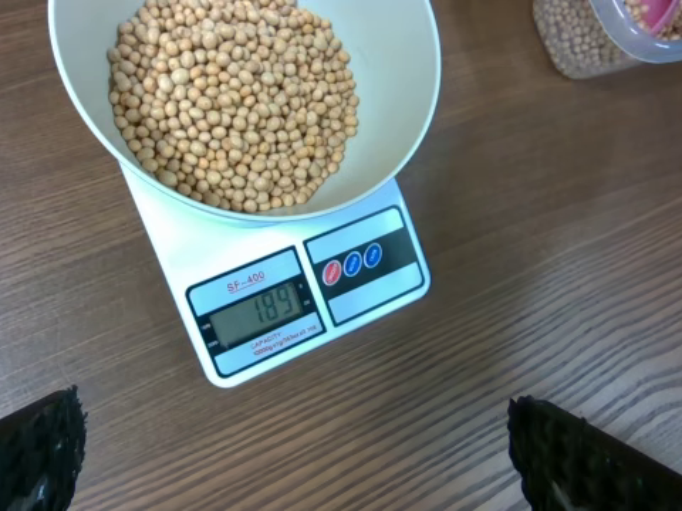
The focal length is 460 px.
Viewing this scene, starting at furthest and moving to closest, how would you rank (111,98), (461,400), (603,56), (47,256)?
(603,56) > (461,400) > (47,256) > (111,98)

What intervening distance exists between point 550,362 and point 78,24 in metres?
0.35

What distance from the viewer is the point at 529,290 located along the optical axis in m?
0.34

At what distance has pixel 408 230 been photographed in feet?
0.97

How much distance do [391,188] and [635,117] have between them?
25.0 centimetres

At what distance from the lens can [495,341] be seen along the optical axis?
12.97 inches

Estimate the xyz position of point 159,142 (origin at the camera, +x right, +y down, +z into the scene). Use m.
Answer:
(-0.087, -0.054, 0.216)

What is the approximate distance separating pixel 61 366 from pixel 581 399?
34.7 centimetres

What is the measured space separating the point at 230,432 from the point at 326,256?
0.12m

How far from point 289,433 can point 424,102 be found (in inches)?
7.90

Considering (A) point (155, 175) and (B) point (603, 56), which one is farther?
(B) point (603, 56)

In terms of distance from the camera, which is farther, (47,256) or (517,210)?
(517,210)

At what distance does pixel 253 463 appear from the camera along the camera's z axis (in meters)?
0.27

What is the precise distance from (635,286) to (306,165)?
11.48 inches

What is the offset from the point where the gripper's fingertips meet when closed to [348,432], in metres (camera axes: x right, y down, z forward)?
(0.012, 0.076, 0.193)

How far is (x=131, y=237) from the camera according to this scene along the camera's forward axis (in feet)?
0.86

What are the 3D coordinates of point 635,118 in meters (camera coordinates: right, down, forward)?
(0.245, -0.114, 0.400)

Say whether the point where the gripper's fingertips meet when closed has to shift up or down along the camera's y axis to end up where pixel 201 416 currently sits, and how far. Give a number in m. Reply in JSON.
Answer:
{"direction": "down", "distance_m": 0.060}

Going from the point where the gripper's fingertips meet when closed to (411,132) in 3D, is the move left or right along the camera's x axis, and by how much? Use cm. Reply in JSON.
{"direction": "right", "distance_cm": 4.0}

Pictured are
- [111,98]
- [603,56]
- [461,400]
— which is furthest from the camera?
[603,56]

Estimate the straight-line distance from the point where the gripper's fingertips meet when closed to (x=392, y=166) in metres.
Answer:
0.14

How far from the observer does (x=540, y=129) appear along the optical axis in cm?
36.6

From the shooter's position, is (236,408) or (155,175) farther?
(236,408)

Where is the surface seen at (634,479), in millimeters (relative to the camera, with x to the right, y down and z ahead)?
(41, 32, 68)

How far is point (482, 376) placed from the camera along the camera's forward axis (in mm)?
323

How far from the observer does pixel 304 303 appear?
27.2 cm

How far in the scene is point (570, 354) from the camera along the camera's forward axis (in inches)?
13.72
